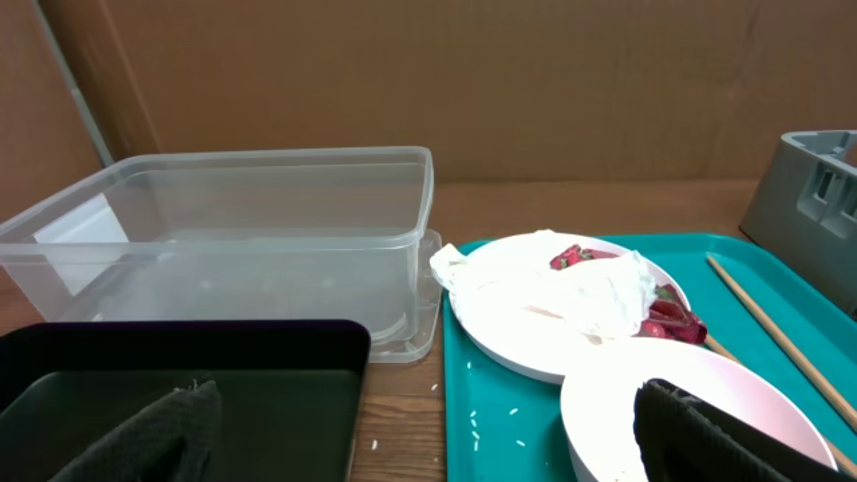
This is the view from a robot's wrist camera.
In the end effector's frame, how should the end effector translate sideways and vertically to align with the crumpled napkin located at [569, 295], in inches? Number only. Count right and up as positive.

4.3, -4.5

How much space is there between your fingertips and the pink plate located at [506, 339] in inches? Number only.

9.7

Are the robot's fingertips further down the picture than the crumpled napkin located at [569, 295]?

yes

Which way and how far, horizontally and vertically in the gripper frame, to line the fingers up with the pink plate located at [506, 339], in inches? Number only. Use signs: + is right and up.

2.3, -5.5

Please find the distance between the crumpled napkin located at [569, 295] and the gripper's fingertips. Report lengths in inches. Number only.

10.5

